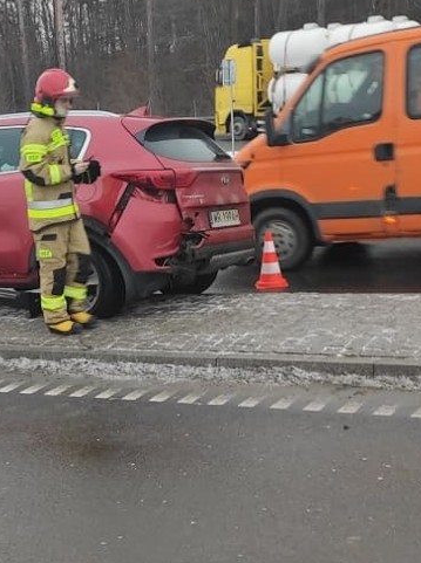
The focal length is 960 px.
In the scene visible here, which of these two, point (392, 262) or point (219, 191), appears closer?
point (219, 191)

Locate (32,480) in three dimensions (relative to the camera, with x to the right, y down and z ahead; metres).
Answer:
(-0.94, 1.05, 4.92)

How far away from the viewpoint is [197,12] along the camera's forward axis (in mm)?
47251

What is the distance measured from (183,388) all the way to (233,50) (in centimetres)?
2515

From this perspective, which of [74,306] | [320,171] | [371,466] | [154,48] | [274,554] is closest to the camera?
[274,554]

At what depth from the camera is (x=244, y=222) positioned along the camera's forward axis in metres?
8.71

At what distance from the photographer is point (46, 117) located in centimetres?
741

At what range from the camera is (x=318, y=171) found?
975 cm

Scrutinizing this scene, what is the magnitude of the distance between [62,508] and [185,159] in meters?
4.29

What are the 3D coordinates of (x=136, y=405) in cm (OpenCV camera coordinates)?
(-48, 80, 609)

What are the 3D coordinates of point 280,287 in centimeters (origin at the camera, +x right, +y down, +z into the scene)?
(66, 7, 918)

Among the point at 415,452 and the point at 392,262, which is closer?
the point at 415,452

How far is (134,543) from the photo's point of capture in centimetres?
409

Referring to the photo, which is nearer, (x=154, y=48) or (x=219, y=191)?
(x=219, y=191)

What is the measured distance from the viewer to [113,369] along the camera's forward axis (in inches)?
272

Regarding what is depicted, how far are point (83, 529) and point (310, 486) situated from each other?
3.68ft

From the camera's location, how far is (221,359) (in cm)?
669

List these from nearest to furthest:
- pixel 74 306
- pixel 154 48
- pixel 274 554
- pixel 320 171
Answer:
pixel 274 554 < pixel 74 306 < pixel 320 171 < pixel 154 48

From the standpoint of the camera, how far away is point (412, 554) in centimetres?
384

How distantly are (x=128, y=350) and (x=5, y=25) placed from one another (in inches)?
2086

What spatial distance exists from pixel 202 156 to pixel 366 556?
17.0 feet

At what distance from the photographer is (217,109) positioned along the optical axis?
31306 millimetres

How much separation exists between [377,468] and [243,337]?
8.22 ft
